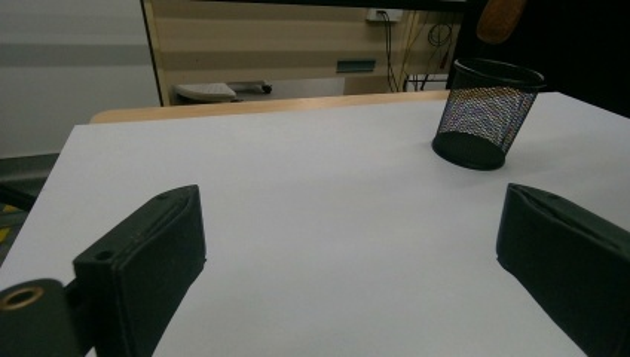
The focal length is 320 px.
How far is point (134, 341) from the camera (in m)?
0.062
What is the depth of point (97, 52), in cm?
113.1
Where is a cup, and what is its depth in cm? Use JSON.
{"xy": [488, 112], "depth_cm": 32.2}
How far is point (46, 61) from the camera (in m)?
1.090
